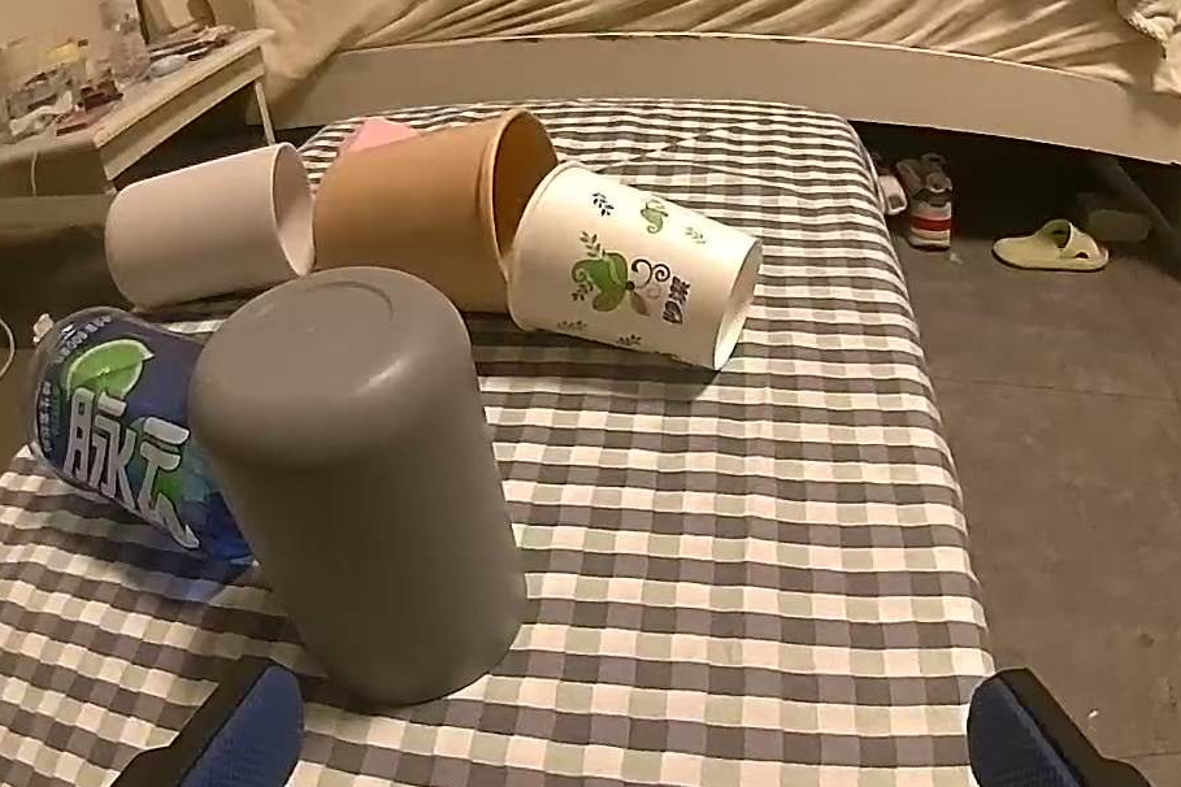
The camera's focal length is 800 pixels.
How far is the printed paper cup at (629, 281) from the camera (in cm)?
30.1
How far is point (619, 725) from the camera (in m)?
0.204
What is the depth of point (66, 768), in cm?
18.4
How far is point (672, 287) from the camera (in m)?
0.281
